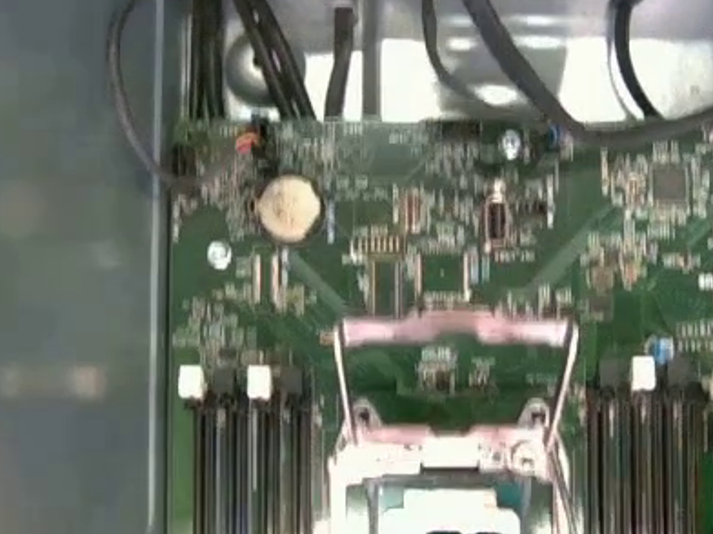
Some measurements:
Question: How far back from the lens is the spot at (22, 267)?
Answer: 15.5 centimetres.

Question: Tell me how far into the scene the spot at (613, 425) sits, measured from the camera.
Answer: 22.0 centimetres.

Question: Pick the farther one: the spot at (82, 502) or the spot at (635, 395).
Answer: The spot at (635, 395).

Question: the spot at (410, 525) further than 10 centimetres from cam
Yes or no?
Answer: Yes.

